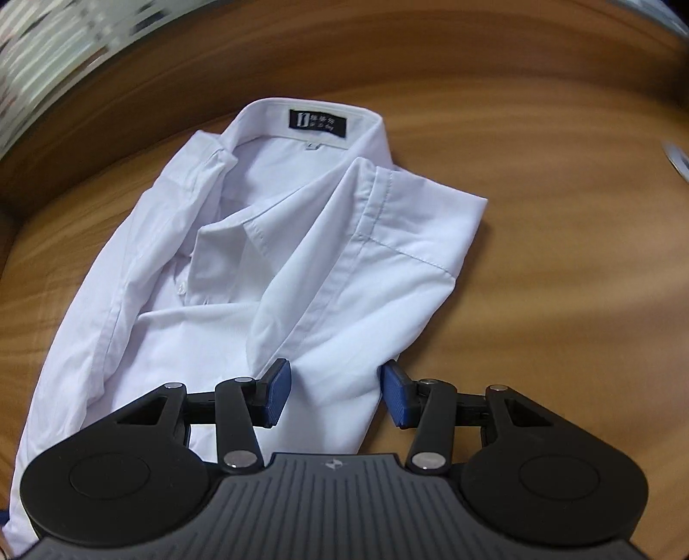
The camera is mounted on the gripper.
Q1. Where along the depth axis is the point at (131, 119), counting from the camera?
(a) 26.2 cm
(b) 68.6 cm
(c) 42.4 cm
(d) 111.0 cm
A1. a

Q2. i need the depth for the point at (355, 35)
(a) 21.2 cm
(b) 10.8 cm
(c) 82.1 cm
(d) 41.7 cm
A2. a

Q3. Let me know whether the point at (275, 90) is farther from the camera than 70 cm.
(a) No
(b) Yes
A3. a

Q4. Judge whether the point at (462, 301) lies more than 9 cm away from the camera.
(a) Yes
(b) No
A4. a

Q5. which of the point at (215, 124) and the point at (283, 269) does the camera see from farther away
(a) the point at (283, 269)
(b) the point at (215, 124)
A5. b

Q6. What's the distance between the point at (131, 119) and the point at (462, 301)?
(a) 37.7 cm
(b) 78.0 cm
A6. a

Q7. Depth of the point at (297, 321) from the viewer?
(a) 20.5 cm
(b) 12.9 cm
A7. b

